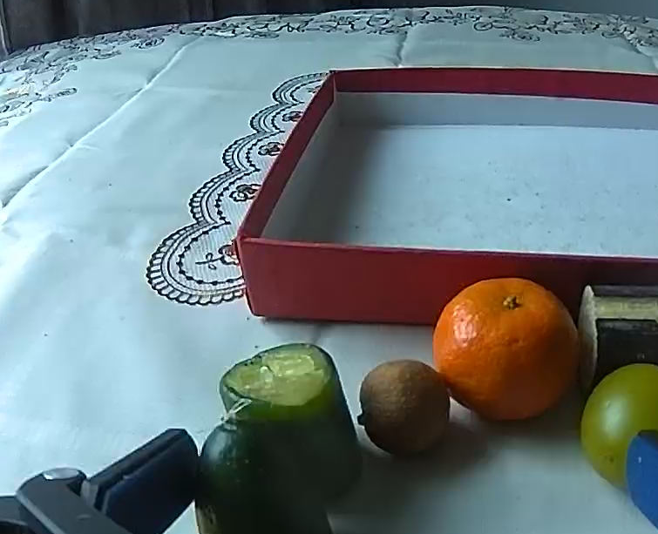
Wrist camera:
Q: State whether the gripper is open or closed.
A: The gripper is open.
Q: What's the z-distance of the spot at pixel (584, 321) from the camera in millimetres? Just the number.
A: 186
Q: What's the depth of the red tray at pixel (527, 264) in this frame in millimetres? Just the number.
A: 194
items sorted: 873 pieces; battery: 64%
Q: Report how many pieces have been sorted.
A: 873 pieces
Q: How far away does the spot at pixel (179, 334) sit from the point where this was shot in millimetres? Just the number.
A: 234
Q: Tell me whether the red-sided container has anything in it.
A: empty
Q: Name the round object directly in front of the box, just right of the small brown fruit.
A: an orange mandarin
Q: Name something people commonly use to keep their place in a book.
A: a bookmark
